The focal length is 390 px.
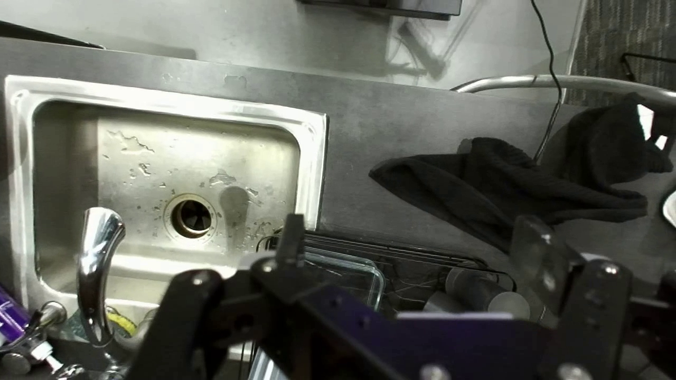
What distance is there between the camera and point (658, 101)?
658 mm

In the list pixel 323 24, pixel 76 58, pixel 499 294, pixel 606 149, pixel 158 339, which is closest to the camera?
pixel 158 339

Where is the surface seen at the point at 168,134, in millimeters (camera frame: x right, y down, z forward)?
(-343, -113, 784)

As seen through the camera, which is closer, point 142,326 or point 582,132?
point 582,132

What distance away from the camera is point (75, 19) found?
141.9 cm

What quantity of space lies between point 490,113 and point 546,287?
57.2 cm

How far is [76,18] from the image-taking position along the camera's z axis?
4.652 ft

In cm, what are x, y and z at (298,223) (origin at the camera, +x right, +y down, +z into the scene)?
(-1.5, 1.3, 14.7)

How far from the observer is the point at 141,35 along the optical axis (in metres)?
1.432

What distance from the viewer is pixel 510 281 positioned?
27.99 inches

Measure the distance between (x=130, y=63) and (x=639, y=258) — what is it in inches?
37.50

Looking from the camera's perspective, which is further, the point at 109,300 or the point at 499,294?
the point at 109,300

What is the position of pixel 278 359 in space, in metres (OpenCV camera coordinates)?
(-0.017, 0.047, 0.109)

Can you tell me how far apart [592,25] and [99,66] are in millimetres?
1629

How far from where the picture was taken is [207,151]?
79.1cm

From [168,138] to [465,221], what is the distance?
59.5cm

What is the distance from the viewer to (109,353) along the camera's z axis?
60.2 cm

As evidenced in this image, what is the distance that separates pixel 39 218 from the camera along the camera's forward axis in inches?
28.19

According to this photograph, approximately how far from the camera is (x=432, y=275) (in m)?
0.670

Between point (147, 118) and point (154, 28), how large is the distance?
2.772 feet

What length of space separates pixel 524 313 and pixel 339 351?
1.718 feet

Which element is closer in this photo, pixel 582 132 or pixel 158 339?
pixel 158 339

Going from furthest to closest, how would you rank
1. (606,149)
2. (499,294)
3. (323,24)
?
1. (323,24)
2. (606,149)
3. (499,294)
